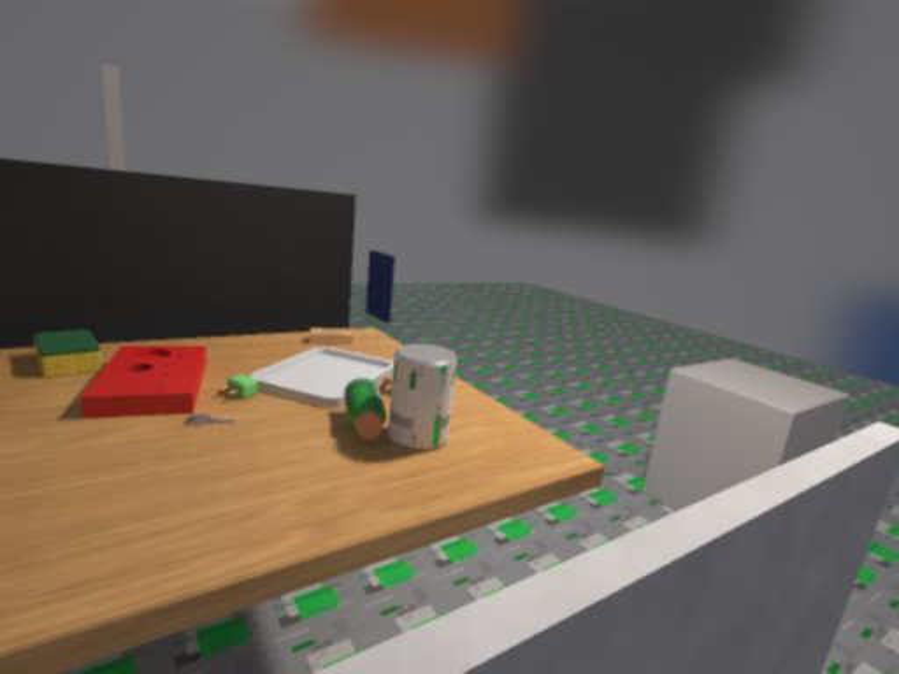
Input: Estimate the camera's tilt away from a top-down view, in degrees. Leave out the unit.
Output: 75
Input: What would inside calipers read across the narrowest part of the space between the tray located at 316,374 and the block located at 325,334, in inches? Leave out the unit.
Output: 2.4
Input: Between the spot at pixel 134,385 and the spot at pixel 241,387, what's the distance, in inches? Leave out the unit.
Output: 4.8
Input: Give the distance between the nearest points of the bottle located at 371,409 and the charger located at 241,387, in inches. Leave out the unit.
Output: 4.9
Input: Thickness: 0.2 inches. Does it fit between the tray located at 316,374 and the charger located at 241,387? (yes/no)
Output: Yes.
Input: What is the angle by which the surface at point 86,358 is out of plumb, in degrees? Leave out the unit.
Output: 2
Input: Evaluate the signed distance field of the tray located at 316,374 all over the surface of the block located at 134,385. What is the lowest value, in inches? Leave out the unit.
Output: 2.5
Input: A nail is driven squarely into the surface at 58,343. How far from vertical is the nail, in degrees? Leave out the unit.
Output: 1
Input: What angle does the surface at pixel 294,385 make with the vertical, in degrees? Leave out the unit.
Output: 84
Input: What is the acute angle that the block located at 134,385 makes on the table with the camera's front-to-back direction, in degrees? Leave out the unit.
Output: 22
